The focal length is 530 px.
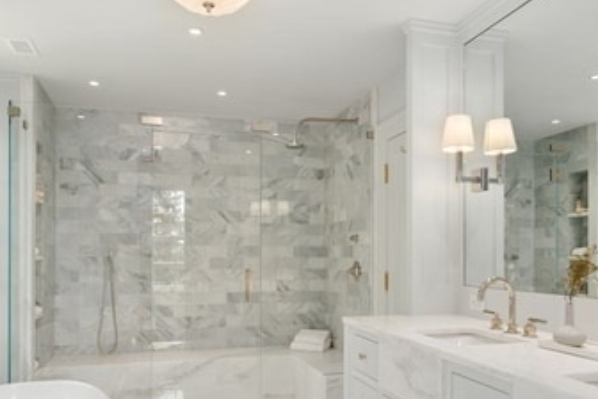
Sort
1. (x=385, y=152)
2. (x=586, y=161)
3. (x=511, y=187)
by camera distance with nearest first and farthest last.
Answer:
(x=586, y=161), (x=511, y=187), (x=385, y=152)

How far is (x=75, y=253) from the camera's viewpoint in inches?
163

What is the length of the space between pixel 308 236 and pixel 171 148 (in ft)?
4.34

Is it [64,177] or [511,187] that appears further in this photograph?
[64,177]

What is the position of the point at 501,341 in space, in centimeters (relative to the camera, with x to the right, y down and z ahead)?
(87, 62, 220)

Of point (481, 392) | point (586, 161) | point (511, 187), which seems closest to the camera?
point (481, 392)

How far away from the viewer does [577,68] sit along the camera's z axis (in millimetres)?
2276

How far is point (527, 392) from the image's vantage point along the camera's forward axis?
1.39m

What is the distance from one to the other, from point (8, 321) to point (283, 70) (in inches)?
102

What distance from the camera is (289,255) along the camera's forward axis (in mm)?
4421

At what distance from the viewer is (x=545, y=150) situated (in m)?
2.36

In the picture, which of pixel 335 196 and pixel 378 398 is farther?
pixel 335 196

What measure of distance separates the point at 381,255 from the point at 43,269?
252 centimetres

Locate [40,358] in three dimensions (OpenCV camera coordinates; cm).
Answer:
(-189, 118, 379)

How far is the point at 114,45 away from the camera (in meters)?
3.33

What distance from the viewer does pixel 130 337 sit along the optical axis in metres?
4.04

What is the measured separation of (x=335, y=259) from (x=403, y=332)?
2.19 m

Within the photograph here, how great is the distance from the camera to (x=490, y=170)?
2.75 m

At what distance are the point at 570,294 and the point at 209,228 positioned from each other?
2.89 meters

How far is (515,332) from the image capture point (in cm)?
228

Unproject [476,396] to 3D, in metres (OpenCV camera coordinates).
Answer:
(0.57, 0.64, 1.63)

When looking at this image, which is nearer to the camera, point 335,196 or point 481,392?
point 481,392

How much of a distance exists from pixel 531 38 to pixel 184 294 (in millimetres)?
2998
